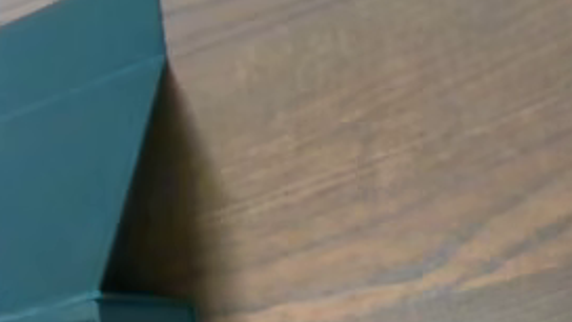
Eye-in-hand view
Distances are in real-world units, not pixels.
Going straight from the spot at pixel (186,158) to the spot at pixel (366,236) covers 138 mm.
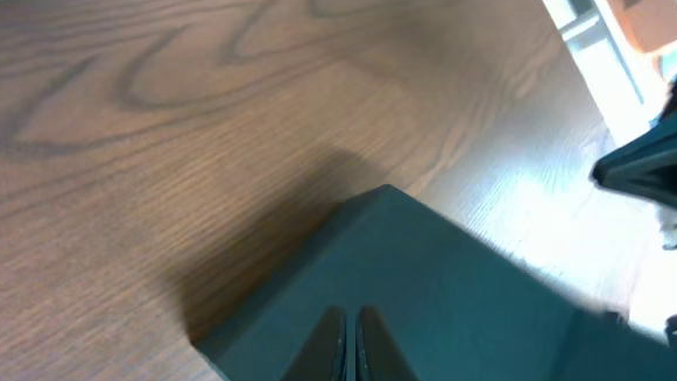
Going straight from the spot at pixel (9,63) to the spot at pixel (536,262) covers 653 mm.
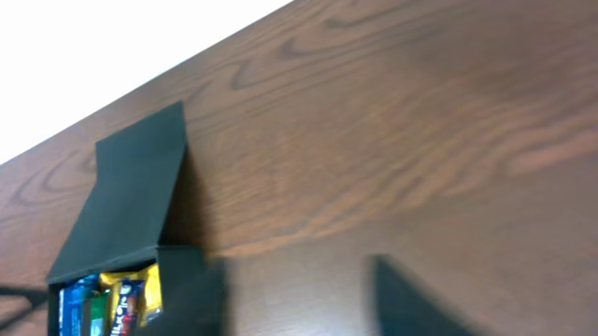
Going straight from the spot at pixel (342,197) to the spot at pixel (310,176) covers 49 mm.
